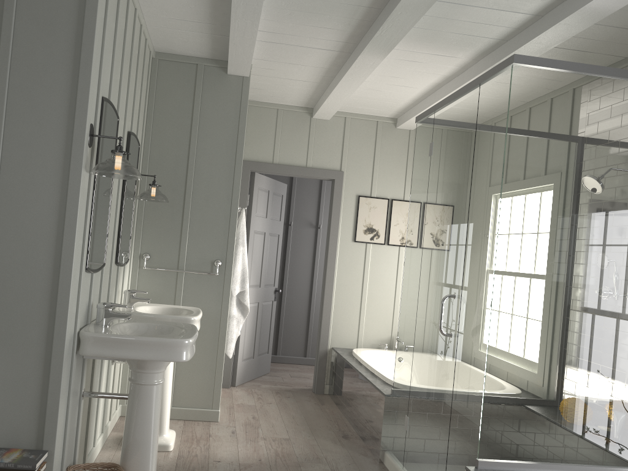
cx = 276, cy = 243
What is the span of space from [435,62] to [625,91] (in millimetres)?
1480

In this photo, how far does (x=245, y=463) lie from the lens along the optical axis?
3.42 metres

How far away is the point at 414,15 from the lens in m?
2.90

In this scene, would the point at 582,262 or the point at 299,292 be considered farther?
the point at 299,292

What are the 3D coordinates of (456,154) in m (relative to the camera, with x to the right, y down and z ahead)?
(1.00, -0.49, 3.01)

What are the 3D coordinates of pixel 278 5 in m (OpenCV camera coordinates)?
(0.02, -1.39, 3.15)

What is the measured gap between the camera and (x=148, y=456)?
2.74 m

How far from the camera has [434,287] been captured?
3138 millimetres

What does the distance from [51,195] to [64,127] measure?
0.30m

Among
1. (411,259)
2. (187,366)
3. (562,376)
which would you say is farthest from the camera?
(187,366)

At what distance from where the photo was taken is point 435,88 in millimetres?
4387

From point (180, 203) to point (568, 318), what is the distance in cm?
274

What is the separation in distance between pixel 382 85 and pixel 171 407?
10.0ft

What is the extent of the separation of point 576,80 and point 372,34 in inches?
47.7

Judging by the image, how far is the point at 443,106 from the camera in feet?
10.7

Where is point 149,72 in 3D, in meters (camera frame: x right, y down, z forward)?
(-0.93, -1.27, 4.00)

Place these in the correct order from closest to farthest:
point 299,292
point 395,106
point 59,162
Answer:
1. point 59,162
2. point 395,106
3. point 299,292

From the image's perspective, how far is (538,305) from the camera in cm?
251

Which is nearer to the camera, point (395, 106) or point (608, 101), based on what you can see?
point (608, 101)

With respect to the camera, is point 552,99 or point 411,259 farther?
point 411,259

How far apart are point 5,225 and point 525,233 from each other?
7.63ft

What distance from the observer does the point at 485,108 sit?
2718 mm

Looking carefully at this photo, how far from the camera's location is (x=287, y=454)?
3658 millimetres
